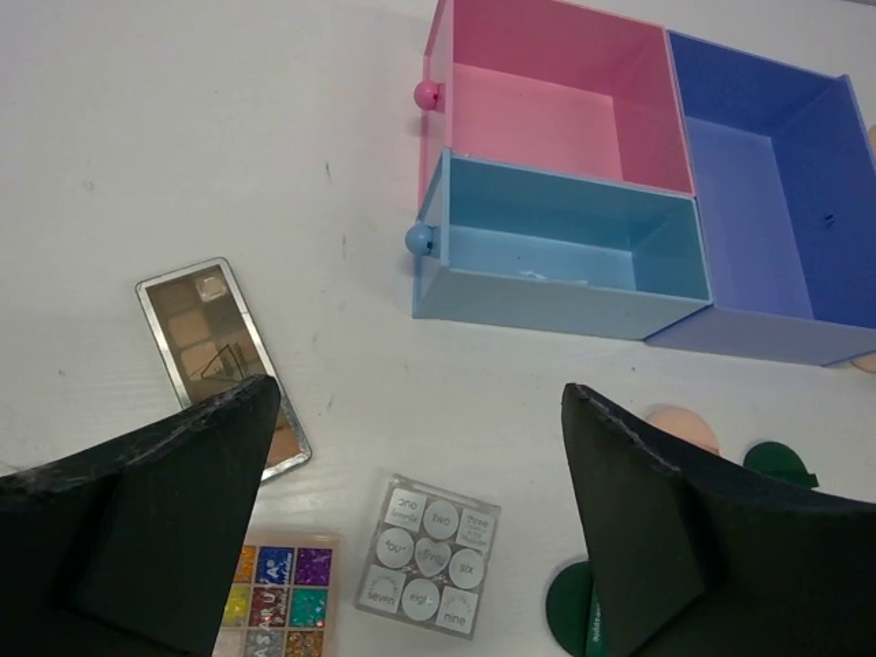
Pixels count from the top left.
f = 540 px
- the little grey grid palette at (x=429, y=555) span across: 6 cm
- 3D distance between the glittery colour palette at (x=274, y=589) and the nude palette at (x=219, y=359): 12 cm
